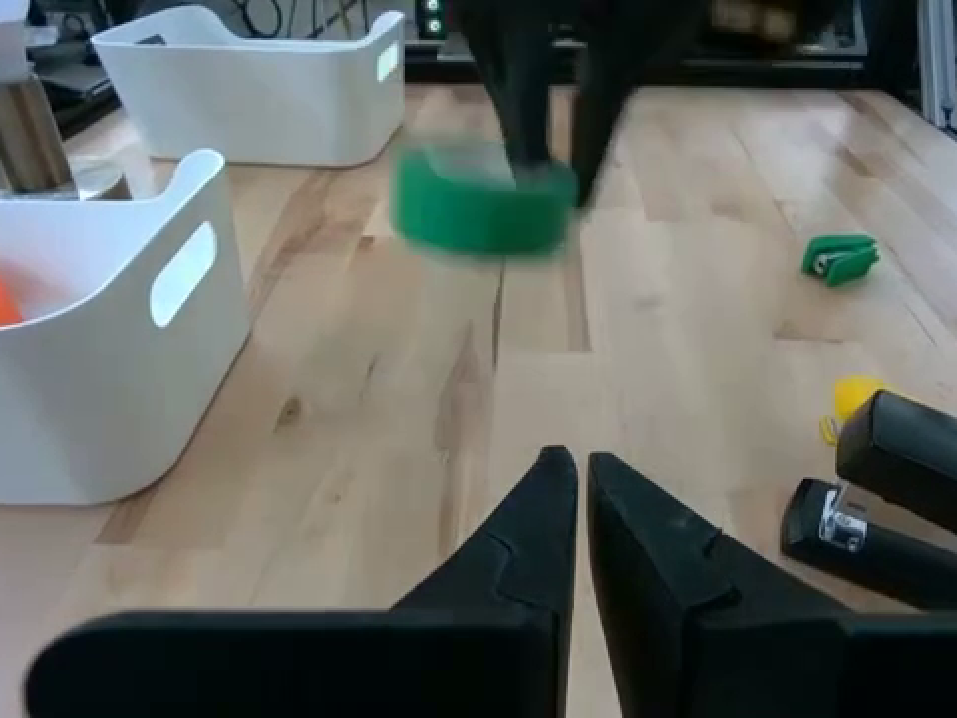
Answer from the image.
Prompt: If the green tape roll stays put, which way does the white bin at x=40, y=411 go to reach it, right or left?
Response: right

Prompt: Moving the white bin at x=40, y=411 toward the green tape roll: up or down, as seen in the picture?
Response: up

